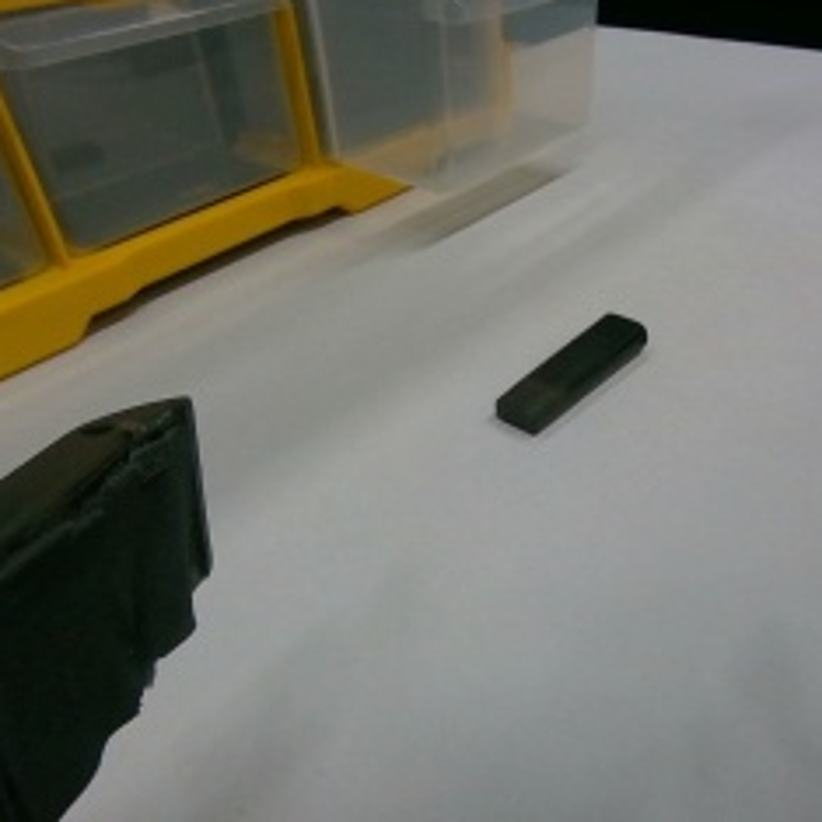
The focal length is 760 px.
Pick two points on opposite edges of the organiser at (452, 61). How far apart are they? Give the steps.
Physical span ~ 13.0 cm
Edges: (320, 85), (589, 85)
Apparent span = 589 - 320 = 269 px
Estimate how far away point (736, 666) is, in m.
0.16
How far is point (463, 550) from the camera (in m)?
0.19
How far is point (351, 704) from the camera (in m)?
0.16
